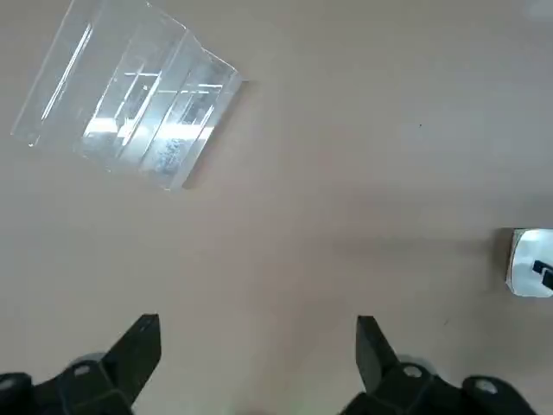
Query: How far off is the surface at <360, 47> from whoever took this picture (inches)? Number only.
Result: 23.4
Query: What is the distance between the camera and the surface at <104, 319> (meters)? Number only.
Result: 0.687
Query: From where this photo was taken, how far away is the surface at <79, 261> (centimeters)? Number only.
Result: 66.9
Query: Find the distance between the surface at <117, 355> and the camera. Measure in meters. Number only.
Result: 0.111
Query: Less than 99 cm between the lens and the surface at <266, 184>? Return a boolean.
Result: true
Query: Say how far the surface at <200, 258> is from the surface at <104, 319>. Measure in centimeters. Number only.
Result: 24.3
